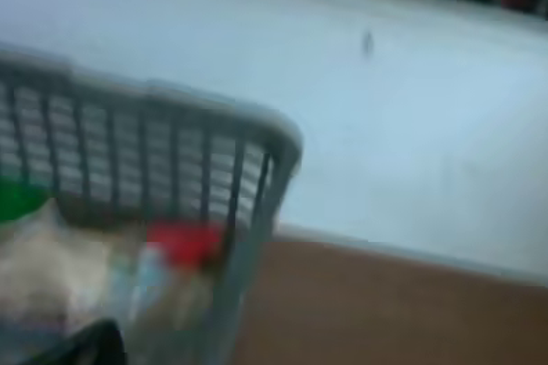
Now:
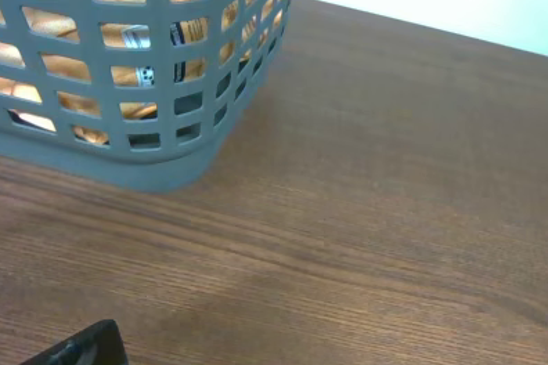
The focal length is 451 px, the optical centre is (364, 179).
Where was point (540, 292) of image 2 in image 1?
out of view
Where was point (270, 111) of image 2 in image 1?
out of view
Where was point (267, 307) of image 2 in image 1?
out of view
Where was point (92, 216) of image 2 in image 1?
out of view
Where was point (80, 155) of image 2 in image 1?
out of view
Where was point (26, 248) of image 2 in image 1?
out of view
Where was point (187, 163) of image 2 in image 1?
out of view
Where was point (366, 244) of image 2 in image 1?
out of view
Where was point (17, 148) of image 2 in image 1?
out of view
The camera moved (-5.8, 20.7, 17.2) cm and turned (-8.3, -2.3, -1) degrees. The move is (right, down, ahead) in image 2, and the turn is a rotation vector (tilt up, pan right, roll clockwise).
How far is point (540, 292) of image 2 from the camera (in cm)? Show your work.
Match in image 1: out of view, so can't triangulate
Depth ≈ 29.9 cm
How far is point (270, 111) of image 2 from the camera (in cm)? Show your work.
Match in image 1: out of view, so can't triangulate
Depth ≈ 38.4 cm
